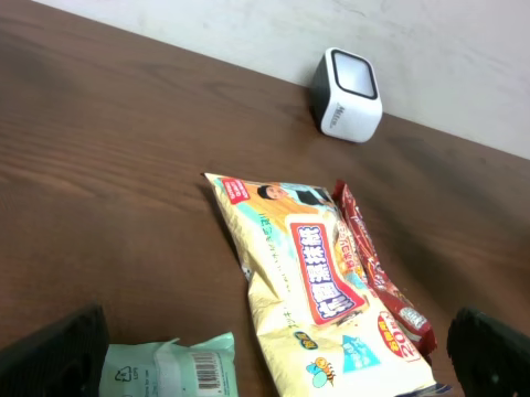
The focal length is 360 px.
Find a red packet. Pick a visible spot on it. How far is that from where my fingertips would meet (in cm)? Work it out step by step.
Where the fingertips would meet: pixel (272, 325), depth ≈ 9.5 cm
Red packet: pixel (414, 324), depth ≈ 27.6 cm
Ahead = object depth - fingertip depth = 27.6 - 9.5 = 18.1 cm
Right of the fingertips ≈ 10.8 cm
Down from the fingertips ≈ 6.4 cm
Straight-line distance = √(ahead² + right² + down²) = √(18.1² + 10.8² + 6.4²) = 22.0 cm
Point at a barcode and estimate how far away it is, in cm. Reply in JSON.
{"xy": [205, 362], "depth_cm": 20.6}
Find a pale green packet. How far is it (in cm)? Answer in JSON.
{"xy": [149, 369], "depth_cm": 19.0}
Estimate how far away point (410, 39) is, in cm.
57.6
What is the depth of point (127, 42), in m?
0.486
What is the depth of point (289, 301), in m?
0.252
